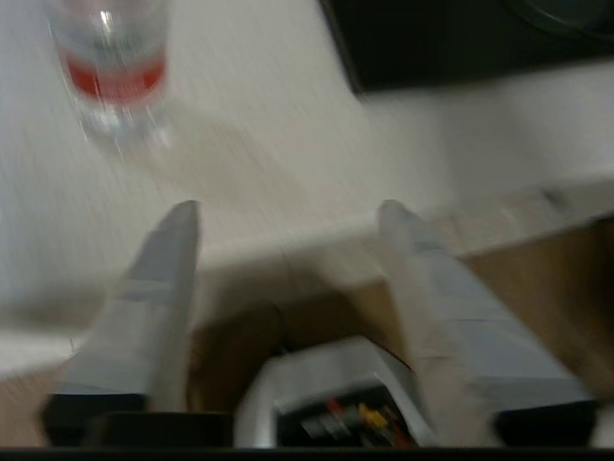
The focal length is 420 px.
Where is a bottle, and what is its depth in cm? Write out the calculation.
Pixel: (115, 70)
Edges: (66, 76), (165, 76)
Apparent span = 165 - 66 = 99 px
True span: about 6.0 cm
Distance = focal length * true span / apparent span = 420 * 6.0 / 99 = 25.5 cm
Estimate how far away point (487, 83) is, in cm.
42.6
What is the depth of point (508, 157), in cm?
40.5
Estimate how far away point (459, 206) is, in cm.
37.8
